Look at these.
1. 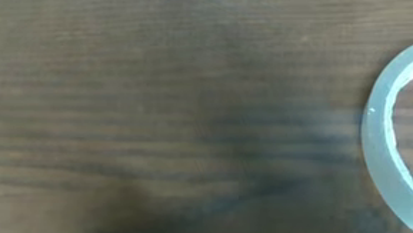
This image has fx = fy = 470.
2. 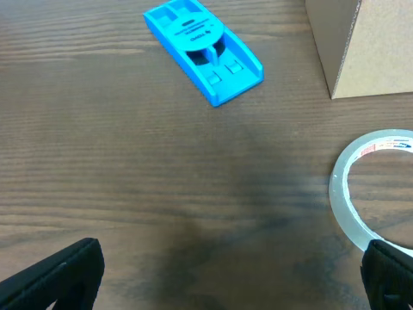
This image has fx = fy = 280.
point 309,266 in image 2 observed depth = 0.16 m
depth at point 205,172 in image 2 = 0.21 m
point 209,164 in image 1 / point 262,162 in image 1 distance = 0.02 m
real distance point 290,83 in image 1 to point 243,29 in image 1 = 0.04 m
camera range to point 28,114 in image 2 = 0.27 m
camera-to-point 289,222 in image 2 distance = 0.18 m
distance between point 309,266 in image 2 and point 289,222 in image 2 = 0.03 m
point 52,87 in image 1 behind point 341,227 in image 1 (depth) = 0.04 m
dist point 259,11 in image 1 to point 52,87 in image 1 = 0.11 m
